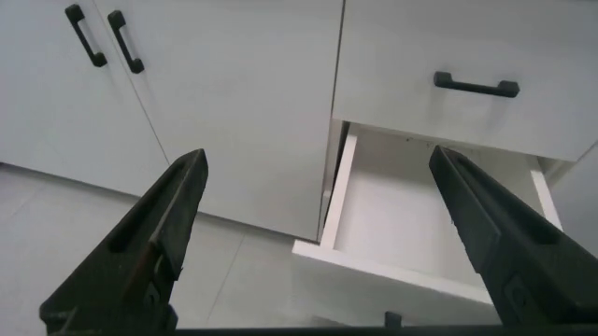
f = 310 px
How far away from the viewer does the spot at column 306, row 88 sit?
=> 490 millimetres
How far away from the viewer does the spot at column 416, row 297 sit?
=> 378 millimetres
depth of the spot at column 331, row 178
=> 639 millimetres
